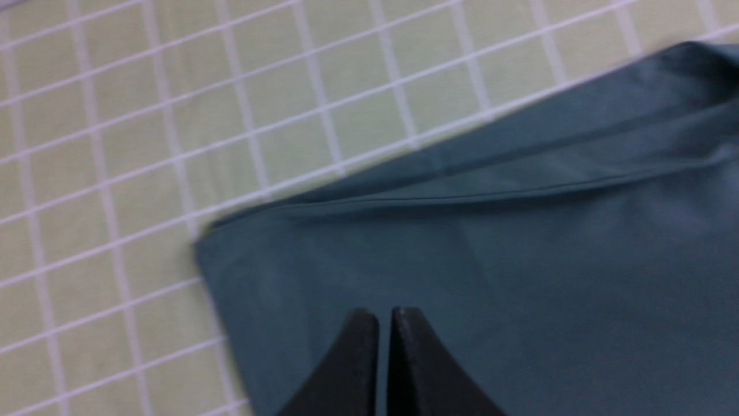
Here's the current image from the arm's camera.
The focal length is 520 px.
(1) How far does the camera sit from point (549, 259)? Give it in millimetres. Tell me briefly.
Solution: 299 millimeters from the camera.
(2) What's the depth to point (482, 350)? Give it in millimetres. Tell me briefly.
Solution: Approximately 296 millimeters.
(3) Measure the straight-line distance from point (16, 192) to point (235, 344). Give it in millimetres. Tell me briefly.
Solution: Around 177 millimeters.
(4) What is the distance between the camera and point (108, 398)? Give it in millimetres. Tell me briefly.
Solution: Looks like 309 millimeters.
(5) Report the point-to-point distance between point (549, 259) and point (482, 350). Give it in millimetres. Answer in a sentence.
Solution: It's about 65 millimeters.
